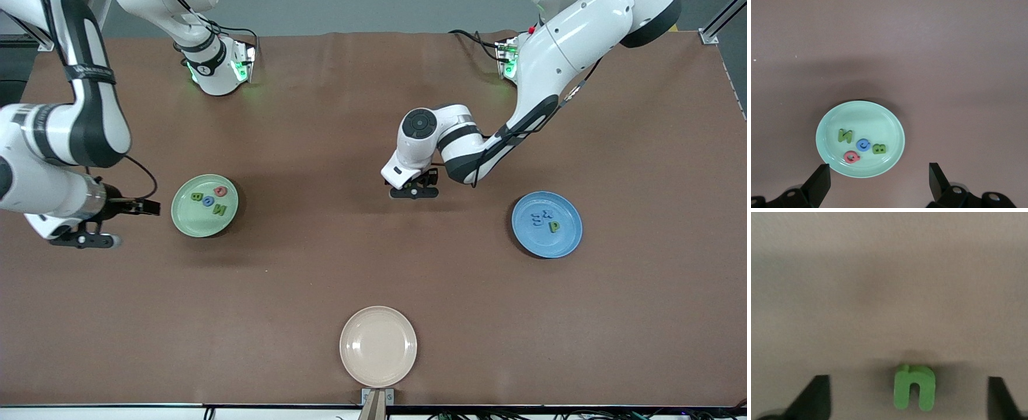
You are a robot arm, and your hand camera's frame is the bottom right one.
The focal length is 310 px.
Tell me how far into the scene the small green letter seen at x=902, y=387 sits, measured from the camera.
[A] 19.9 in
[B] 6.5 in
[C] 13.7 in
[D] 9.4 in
B
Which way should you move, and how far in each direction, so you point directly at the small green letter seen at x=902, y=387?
Left 0.1 in and up 0.2 in
